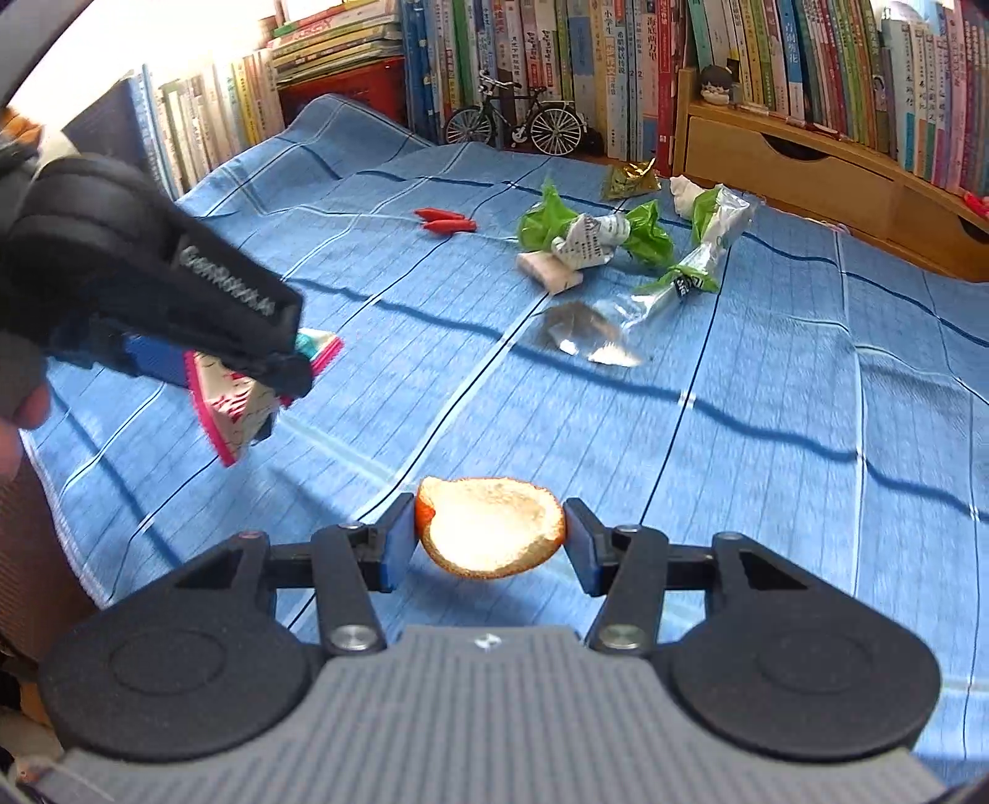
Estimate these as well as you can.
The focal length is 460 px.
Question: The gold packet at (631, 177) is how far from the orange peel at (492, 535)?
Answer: around 15.0in

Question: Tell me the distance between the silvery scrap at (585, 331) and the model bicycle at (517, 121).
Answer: around 15.6in

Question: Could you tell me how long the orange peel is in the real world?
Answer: around 1.6in

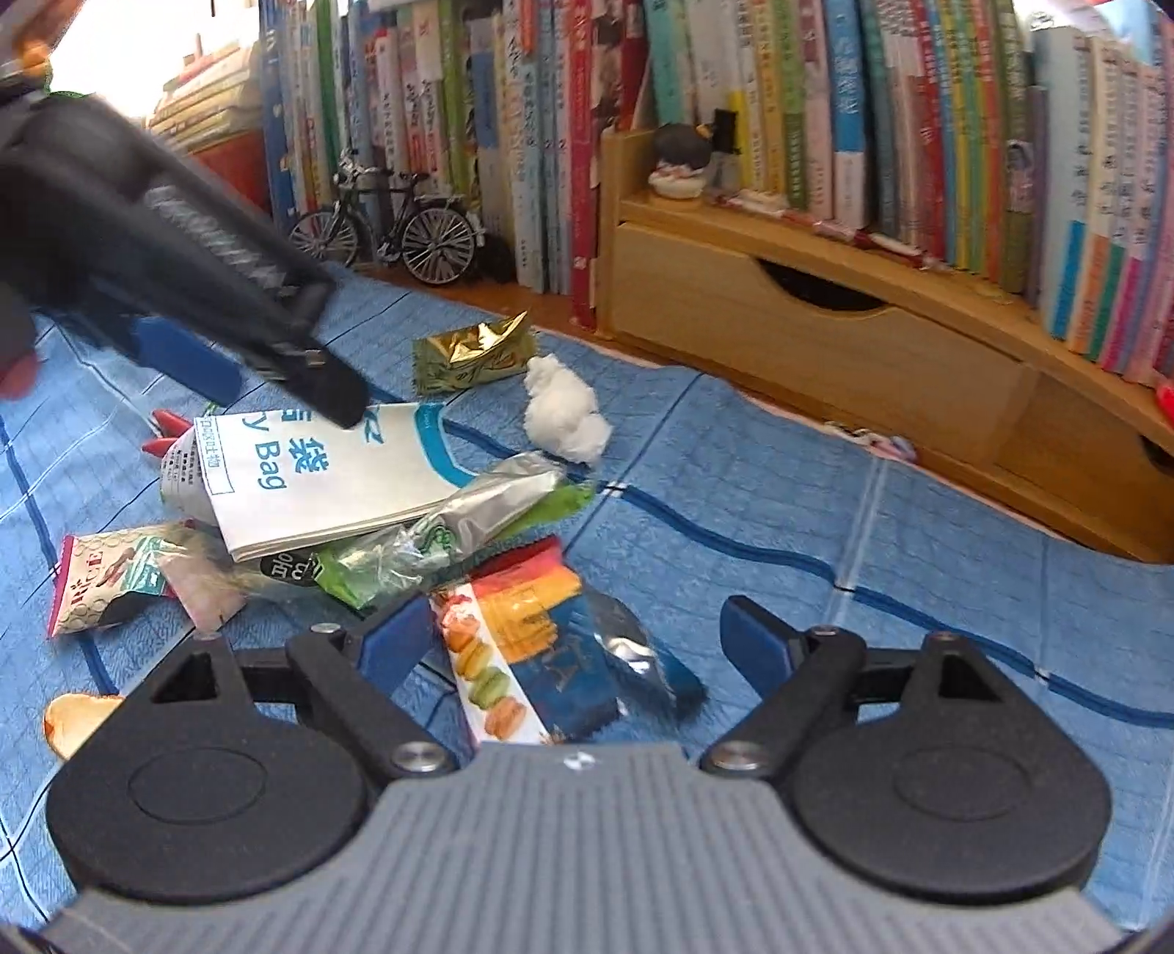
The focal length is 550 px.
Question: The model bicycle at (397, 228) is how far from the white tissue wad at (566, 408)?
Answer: around 10.4in

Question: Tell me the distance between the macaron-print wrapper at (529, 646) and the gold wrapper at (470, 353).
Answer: around 6.7in

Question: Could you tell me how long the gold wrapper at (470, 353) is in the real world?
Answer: around 2.7in

